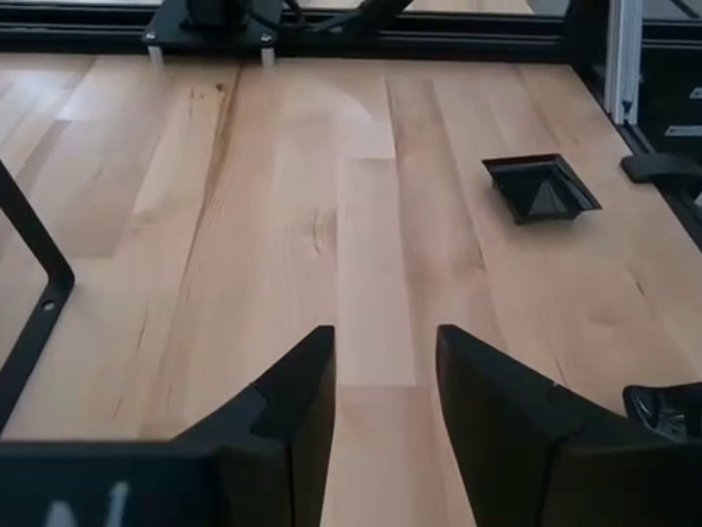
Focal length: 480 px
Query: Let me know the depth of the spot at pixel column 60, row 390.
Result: approx. 23.1 centimetres
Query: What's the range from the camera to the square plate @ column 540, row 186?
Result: approx. 33.1 centimetres
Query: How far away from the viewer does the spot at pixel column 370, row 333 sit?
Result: approx. 26.2 centimetres
